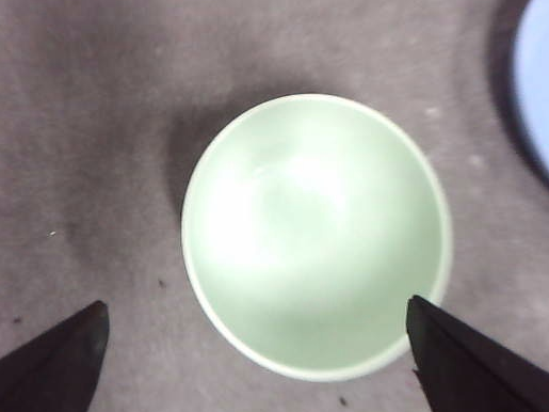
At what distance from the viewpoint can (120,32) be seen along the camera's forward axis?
0.279 metres

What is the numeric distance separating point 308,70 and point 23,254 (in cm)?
19.7

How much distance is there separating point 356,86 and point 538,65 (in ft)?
0.445

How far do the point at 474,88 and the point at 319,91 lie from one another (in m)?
0.113

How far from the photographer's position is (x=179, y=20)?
0.947 feet

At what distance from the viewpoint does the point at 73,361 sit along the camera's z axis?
0.333 feet

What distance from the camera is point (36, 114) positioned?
0.860 ft

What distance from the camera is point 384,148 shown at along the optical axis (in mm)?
266

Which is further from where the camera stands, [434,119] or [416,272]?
[434,119]

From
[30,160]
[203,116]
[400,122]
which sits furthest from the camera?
[400,122]

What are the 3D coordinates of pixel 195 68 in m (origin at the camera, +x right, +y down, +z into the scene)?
(-0.047, -0.082, 0.288)

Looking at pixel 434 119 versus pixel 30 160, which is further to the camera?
pixel 434 119

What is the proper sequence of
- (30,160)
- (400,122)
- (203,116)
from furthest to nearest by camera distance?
(400,122) → (203,116) → (30,160)

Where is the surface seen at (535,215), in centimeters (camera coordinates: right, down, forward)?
(17.7, 0.6, 33.7)

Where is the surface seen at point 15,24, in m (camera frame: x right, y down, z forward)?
(-0.144, -0.101, 0.265)

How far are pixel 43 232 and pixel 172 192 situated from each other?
7.1cm

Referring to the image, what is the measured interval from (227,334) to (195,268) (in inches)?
1.31

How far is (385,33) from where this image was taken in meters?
0.324

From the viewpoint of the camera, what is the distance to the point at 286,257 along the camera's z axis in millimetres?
281

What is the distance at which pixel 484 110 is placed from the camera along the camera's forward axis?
13.22 inches

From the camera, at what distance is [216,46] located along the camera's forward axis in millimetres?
293

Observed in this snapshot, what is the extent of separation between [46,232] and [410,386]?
230 millimetres
